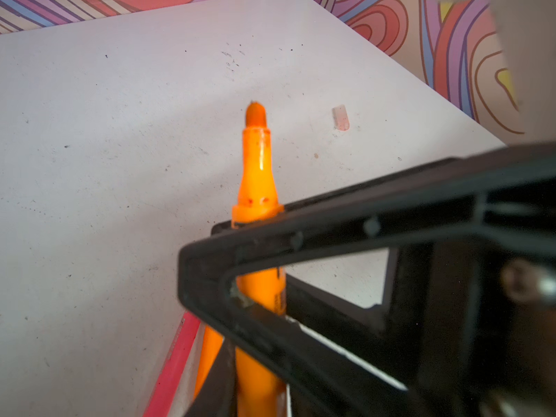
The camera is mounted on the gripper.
- Estimate depth: point [190, 187].
[A] 12.4cm
[B] 24.9cm
[C] 50.0cm
[D] 100.2cm
- [B] 24.9cm
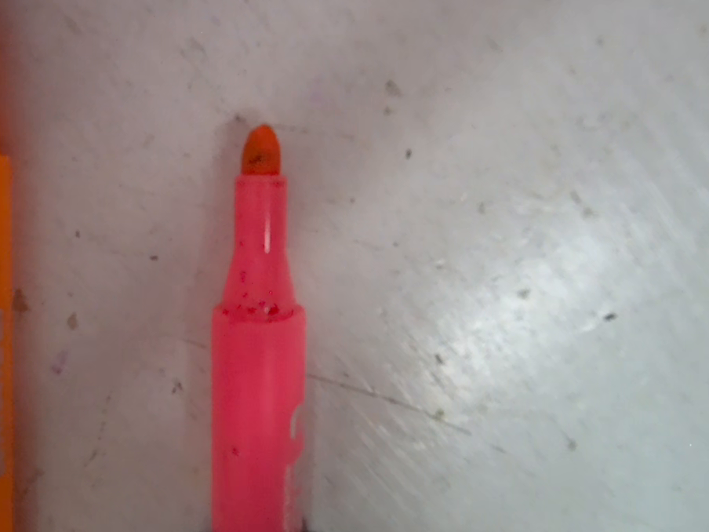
- Estimate depth: point [624, 100].
[A] 5.5cm
[B] 9.0cm
- [B] 9.0cm
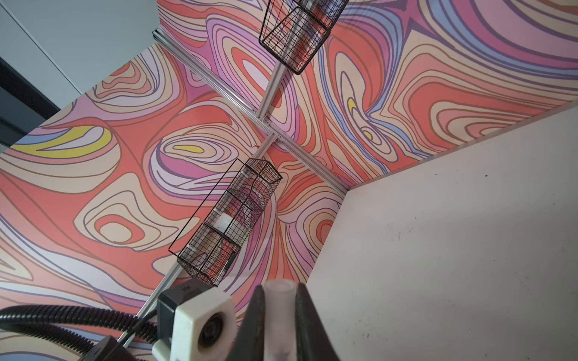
- Estimate depth: point [107, 100].
[A] 129.0cm
[B] 242.6cm
[C] 456.4cm
[D] 68.6cm
- [D] 68.6cm
